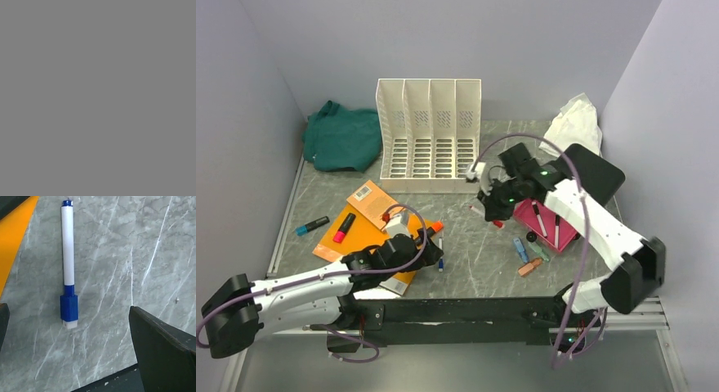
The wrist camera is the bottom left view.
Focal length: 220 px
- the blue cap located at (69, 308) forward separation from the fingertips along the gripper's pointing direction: 2.6cm
